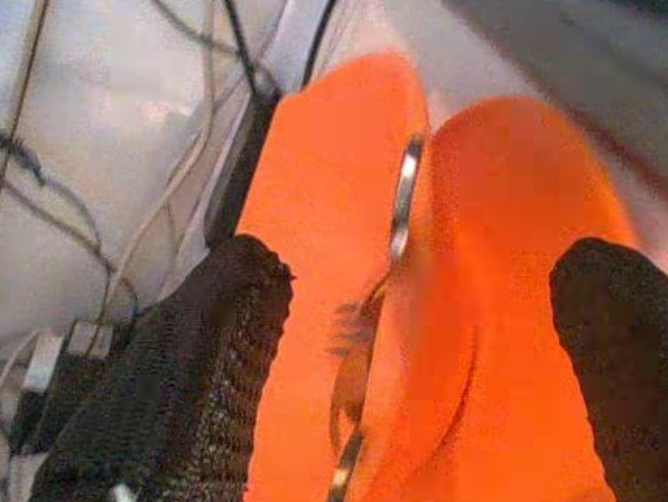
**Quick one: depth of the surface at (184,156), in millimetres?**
543 millimetres

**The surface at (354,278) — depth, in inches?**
10.1 inches

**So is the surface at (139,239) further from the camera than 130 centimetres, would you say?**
no

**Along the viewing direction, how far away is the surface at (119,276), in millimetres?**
589 millimetres

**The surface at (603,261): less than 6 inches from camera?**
yes

